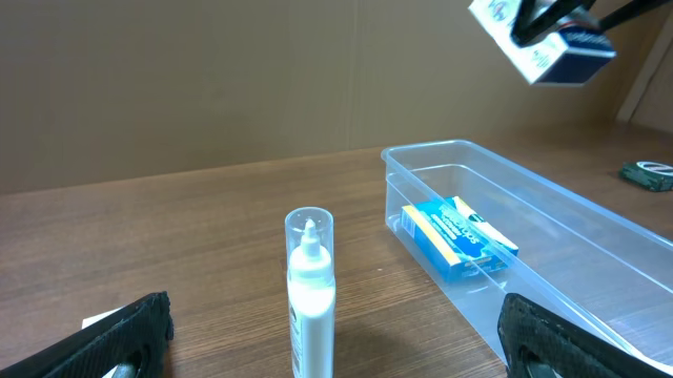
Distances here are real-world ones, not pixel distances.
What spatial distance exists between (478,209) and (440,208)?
142 millimetres

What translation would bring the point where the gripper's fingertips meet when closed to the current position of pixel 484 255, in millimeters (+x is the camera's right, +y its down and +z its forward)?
(116, 18, 173)

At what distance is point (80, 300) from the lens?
327 mm

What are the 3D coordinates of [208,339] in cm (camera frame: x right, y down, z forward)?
(-11.1, 12.9, 29.2)

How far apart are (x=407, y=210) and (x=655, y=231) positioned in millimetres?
352

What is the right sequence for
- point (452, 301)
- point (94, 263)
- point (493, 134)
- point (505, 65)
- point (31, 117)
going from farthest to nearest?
1. point (493, 134)
2. point (505, 65)
3. point (31, 117)
4. point (94, 263)
5. point (452, 301)

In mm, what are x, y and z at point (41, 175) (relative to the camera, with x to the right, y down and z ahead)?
(-448, -22, 510)

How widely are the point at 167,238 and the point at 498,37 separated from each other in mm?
420

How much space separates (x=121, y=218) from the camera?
1.486ft

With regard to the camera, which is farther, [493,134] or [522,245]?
[493,134]

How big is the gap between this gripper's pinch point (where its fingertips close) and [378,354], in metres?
0.216

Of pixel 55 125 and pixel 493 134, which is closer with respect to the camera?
pixel 55 125

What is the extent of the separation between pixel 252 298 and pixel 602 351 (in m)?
0.311

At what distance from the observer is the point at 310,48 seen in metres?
0.559

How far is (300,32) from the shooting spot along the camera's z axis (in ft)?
1.776

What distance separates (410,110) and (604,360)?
656mm

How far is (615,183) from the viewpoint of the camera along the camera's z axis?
1.853ft

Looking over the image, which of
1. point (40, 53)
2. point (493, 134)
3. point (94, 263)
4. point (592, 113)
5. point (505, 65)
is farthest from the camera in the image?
point (592, 113)

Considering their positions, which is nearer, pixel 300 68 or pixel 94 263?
pixel 94 263

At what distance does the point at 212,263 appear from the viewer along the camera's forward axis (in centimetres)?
37.8

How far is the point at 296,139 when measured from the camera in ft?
2.050

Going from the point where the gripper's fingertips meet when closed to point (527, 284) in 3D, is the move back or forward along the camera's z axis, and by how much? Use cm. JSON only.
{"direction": "forward", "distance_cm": 12.8}

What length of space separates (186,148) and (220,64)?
0.488 ft

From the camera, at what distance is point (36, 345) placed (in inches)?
11.18

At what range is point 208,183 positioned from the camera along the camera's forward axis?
543mm

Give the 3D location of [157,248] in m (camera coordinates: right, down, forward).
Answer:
(-0.212, 0.068, 0.399)

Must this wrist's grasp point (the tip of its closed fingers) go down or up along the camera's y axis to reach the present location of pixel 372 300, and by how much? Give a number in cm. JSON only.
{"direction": "down", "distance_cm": 7.4}
